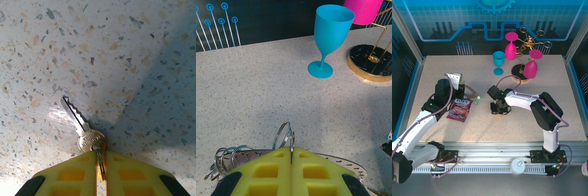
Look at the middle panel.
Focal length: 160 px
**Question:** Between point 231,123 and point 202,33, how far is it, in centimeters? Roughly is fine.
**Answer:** 29 cm.

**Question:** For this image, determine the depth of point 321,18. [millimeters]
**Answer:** 330 mm.

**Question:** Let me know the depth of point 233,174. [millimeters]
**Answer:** 62 mm.

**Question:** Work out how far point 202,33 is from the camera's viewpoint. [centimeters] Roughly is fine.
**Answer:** 45 cm.

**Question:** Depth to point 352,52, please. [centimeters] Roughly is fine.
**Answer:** 51 cm.

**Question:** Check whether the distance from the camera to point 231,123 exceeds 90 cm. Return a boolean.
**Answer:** False

